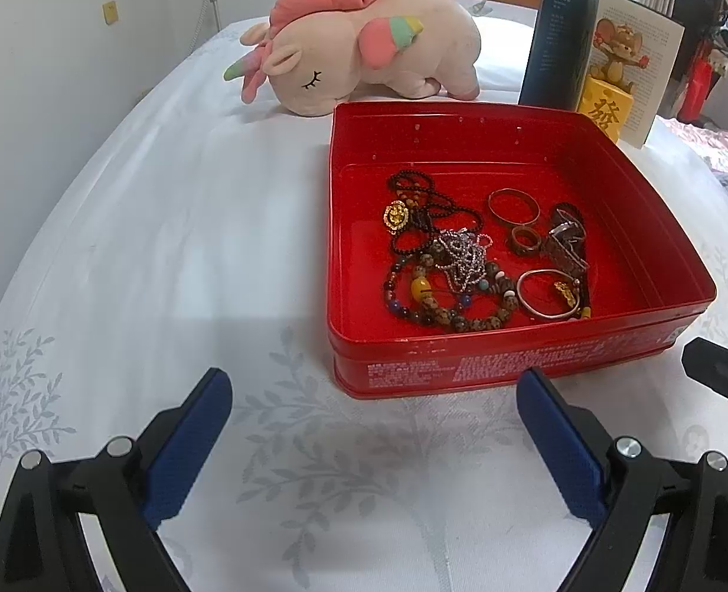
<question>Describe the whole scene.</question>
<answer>A red open container holding bracelets, chains and other jewelry sits on a pale cloth with a leafy pattern. A plush unicorn lies behind it, and a dark cylindrical object and a card with a cartoon mouse stand at the back right. Dark gripper fingers with blue pads reach in from the bottom of the view.</answer>
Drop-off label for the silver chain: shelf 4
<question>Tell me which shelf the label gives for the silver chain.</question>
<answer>Shelf 4</answer>
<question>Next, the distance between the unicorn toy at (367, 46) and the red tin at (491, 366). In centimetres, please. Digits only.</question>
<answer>32.8</answer>
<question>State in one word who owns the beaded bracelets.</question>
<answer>Unknown</answer>
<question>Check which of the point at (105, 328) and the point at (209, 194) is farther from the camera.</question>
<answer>point at (209, 194)</answer>
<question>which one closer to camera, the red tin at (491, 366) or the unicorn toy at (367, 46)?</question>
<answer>red tin</answer>
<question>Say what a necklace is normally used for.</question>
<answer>Wearing around the neck</answer>
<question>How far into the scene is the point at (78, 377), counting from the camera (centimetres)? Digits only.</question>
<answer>20.9</answer>
